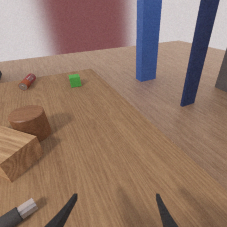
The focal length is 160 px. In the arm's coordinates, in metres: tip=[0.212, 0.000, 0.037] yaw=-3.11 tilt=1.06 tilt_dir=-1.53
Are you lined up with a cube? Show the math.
Cube: at (74, 80)
Going straight down, the gripper lands at: (119, 219)
Gap right in the image ≈ -0.129 m
Gap up in the image ≈ 0.330 m
Image right, in the arm's axes = (cos(yaw), sin(yaw)) = (cos(-3.11), sin(-3.11)) = (-1.000, -0.032)
Image up, in the arm's axes = (-sin(yaw), cos(yaw)) = (0.032, -1.000)
Move = gap right · image right + gap up · image up = -0.129 · (-1.000, -0.032) + 0.330 · (0.032, -1.000) = (0.140, -0.326) m
Target = tip + move = (0.212, 0.000) + (0.140, -0.326) = (0.352, -0.326) m
Length of the move = √(0.140² + (-0.326)²) = 0.355 m
Lined up (within 0.02 m)? 0.355 ≥ 0.02, so no
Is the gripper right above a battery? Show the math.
Battery: at (27, 82)
Going straight down, the gripper lands at: (119, 219)
Gap right in the image ≈ -0.249 m
Gap up in the image ≈ 0.326 m
Image right, in the arm's axes = (cos(yaw), sin(yaw)) = (cos(-3.11), sin(-3.11)) = (-1.000, -0.032)
Image up, in the arm's axes = (-sin(yaw), cos(yaw)) = (0.032, -1.000)
Move = gap right · image right + gap up · image up = -0.249 · (-1.000, -0.032) + 0.326 · (0.032, -1.000) = (0.259, -0.318) m
Target = tip + move = (0.212, 0.000) + (0.259, -0.318) = (0.471, -0.318) m
Length of the move = √(0.259² + (-0.318)²) = 0.410 m
Lined up (within 0.02 m)? 0.410 ≥ 0.02, so no
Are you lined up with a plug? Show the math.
Plug: at (16, 216)
Going straight down, the gripper lands at: (119, 219)
Gap right in the image ≈ -0.097 m
Gap up in the image ≈ -0.002 m
Image right, in the arm's axes = (cos(yaw), sin(yaw)) = (cos(-3.11), sin(-3.11)) = (-1.000, -0.032)
Image up, in the arm's axes = (-sin(yaw), cos(yaw)) = (0.032, -1.000)
Move = gap right · image right + gap up · image up = -0.097 · (-1.000, -0.032) + (-0.002) · (0.032, -1.000) = (0.097, 0.005) m
Target = tip + move = (0.212, 0.000) + (0.097, 0.005) = (0.309, 0.005) m
Length of the move = √(0.097² + 0.005²) = 0.097 m
Lined up (within 0.02 m)? 0.097 ≥ 0.02, so no
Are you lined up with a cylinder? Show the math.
Cylinder: at (30, 121)
Going straight down, the gripper lands at: (119, 219)
Gap right in the image ≈ -0.130 m
Gap up in the image ≈ 0.116 m
Image right, in the arm's axes = (cos(yaw), sin(yaw)) = (cos(-3.11), sin(-3.11)) = (-1.000, -0.032)
Image up, in the arm's axes = (-sin(yaw), cos(yaw)) = (0.032, -1.000)
Move = gap right · image right + gap up · image up = -0.130 · (-1.000, -0.032) + 0.116 · (0.032, -1.000) = (0.134, -0.112) m
Target = tip + move = (0.212, 0.000) + (0.134, -0.112) = (0.346, -0.112) m
Length of the move = √(0.134² + (-0.112)²) = 0.175 m
Lined up (within 0.02 m)? 0.175 ≥ 0.02, so no
